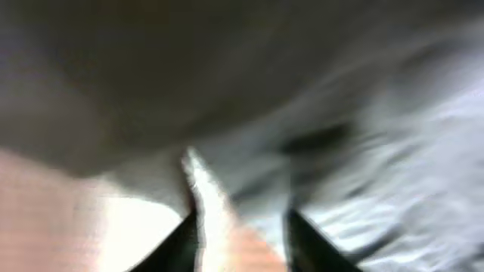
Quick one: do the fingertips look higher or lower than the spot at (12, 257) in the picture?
In the picture, the fingertips appear higher than the spot at (12, 257).
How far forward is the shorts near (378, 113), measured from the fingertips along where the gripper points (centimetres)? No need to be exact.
1 centimetre.
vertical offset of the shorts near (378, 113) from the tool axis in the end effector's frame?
Move 4.2 cm up.
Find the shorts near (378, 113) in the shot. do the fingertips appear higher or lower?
In the shot, the fingertips appear lower than the shorts near (378, 113).
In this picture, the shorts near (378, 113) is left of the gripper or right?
Right.
